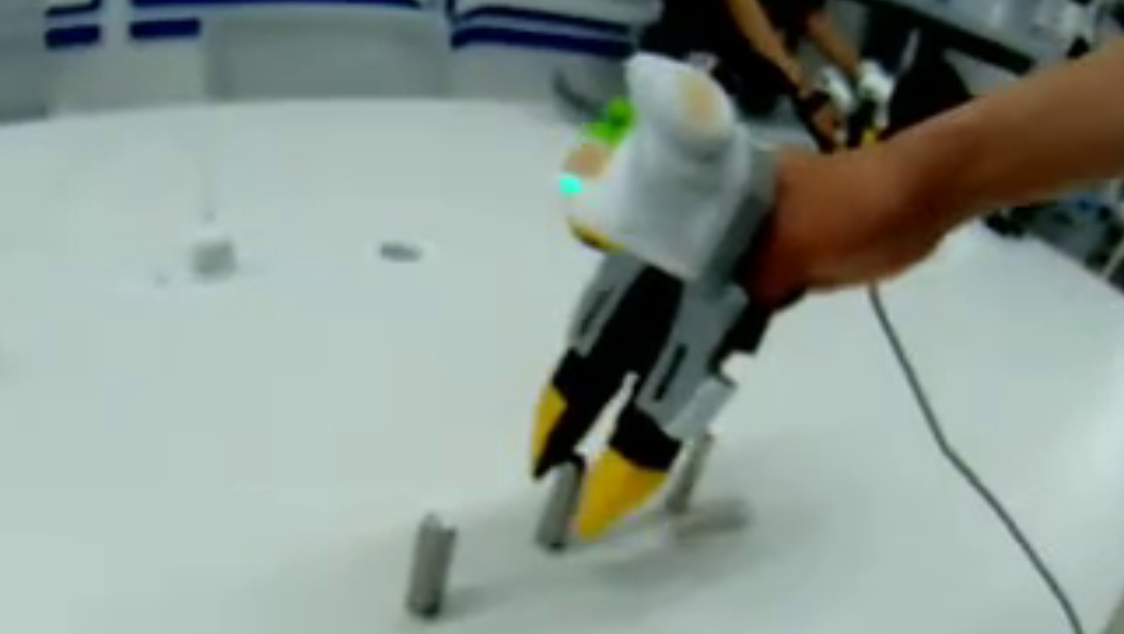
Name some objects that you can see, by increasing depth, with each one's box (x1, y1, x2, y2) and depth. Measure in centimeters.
- small metal cylinder: [406, 515, 455, 620]; 30.0 cm
- small metal cylinder: [536, 455, 585, 553]; 35.4 cm
- gray chair: [203, 7, 452, 102]; 104.6 cm

